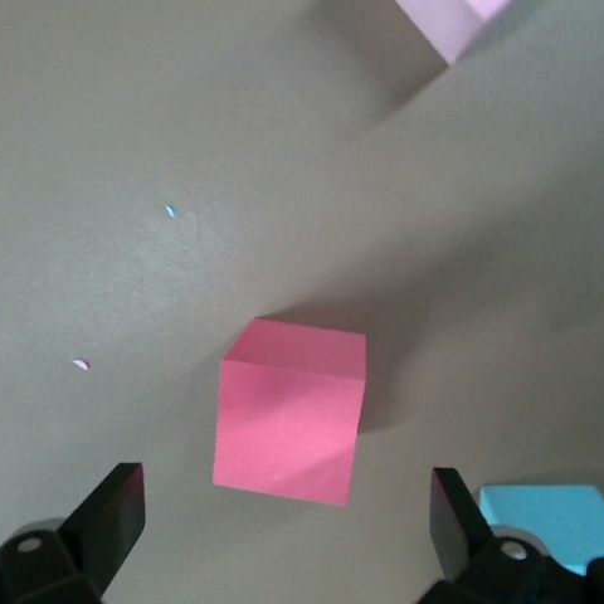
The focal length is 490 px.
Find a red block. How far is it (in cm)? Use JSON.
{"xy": [290, 409], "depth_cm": 19.9}
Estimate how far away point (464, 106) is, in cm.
22.3
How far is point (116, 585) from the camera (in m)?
0.301
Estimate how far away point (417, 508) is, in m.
0.276
